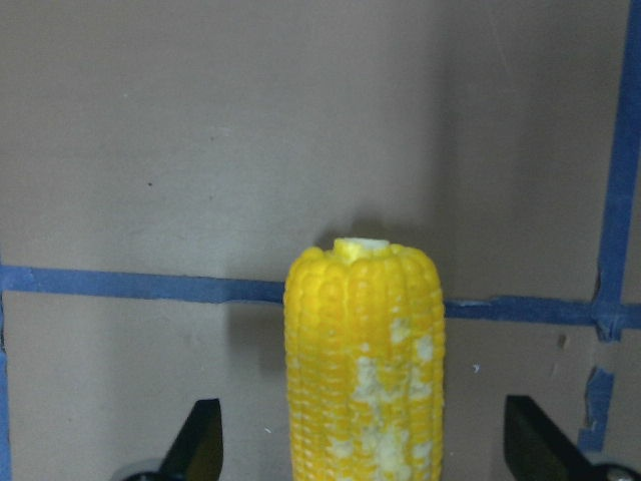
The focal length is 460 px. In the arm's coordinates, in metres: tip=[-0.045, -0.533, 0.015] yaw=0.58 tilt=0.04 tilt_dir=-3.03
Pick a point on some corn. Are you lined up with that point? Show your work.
Corn: at (366, 362)
Where the gripper would land: (359, 408)
Error right in the picture ≈ 0.001 m
Error up in the picture ≈ 0.027 m
Picture right, in the arm's axes = (cos(yaw), sin(yaw)) = (cos(0.58), sin(0.58)) = (0.836, 0.548)
Picture up, in the arm's axes = (-sin(yaw), cos(yaw)) = (-0.548, 0.836)
Move = error right × picture right + error up × picture up = 0.001 × (0.836, 0.548) + 0.027 × (-0.548, 0.836) = (-0.014, 0.023) m
Target = tip + move = (-0.045, -0.533) + (-0.014, 0.023) = (-0.059, -0.510) m
Distance to move = √((-0.014)² + 0.023²) = 0.027 m
Lined up (within 0.02 m)? 0.027 ≥ 0.02, so no
